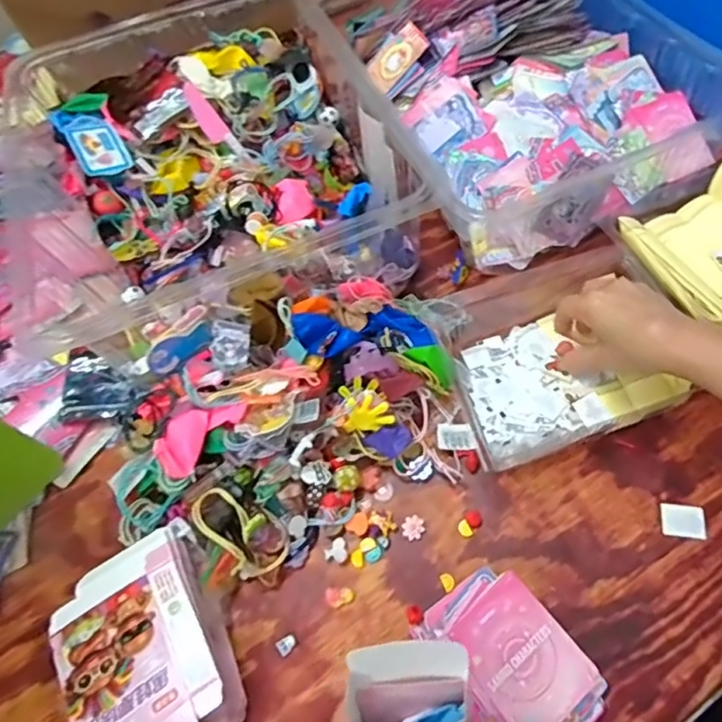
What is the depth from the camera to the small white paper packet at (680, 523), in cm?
45.5
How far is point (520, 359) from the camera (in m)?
0.501
